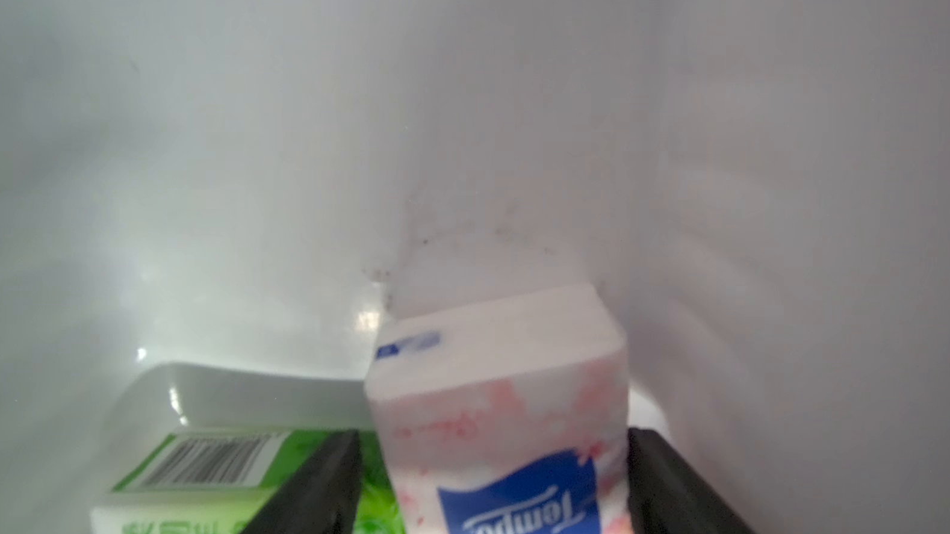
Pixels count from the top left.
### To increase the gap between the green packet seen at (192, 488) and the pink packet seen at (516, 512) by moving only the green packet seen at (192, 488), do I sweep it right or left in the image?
left

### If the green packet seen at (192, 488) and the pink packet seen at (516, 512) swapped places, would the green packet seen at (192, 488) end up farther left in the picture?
no

